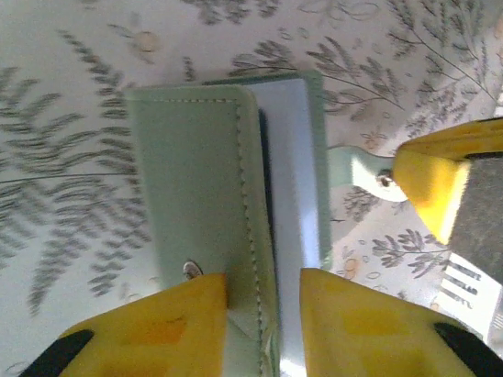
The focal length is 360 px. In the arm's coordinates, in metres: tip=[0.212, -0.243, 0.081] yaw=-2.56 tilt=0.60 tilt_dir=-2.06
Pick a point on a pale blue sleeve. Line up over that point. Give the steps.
Pale blue sleeve: pixel (292, 166)
Spot straight below the gripper: (263, 288)
Gap right in the image ≈ 0.045 m
Gap up in the image ≈ 0.019 m
Image right, in the arm's axes = (cos(yaw), sin(yaw)) = (cos(-2.56), sin(-2.56)) = (-0.836, -0.549)
Image up, in the arm's axes = (-sin(yaw), cos(yaw)) = (0.549, -0.836)
Move = gap right × image right + gap up × image up = 0.045 × (-0.836, -0.549) + 0.019 × (0.549, -0.836) = (-0.027, -0.041) m
Goal = tip + move = (0.212, -0.243) + (-0.027, -0.041) = (0.185, -0.284) m
Distance to move = √((-0.027)² + (-0.041)²) = 0.049 m
Lined up already (within 0.02 m)? 0.049 ≥ 0.02, so no
